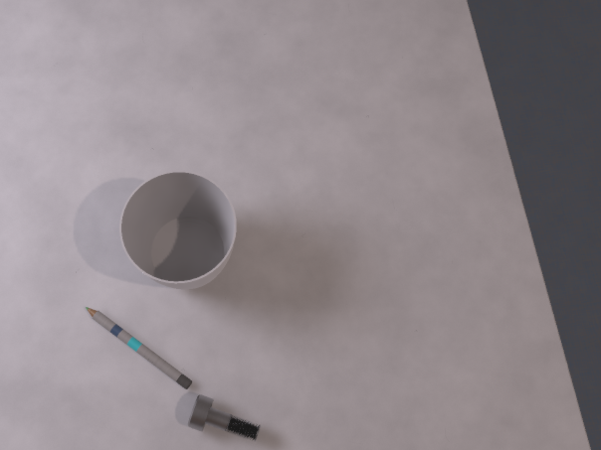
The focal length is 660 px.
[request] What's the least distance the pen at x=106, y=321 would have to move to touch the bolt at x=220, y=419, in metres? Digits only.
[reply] 0.013
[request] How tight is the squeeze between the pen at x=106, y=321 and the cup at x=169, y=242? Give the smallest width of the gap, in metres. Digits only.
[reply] 0.057
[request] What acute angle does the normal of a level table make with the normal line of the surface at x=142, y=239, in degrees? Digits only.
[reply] 81
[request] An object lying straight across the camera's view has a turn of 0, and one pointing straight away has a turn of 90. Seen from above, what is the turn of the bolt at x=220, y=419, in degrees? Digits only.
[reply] 18
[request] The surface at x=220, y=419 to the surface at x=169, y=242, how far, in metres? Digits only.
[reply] 0.175
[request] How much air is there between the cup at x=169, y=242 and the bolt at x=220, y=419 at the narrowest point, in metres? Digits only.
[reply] 0.096
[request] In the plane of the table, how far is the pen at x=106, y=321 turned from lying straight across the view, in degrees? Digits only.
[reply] 35
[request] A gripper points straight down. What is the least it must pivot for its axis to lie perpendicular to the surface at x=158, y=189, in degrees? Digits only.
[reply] 85
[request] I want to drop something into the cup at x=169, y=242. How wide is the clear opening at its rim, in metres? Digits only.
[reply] 0.094
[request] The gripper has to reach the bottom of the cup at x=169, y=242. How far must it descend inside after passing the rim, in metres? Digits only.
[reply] 0.099
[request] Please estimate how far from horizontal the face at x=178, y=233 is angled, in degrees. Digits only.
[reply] 0
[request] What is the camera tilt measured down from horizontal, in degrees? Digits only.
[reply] 74
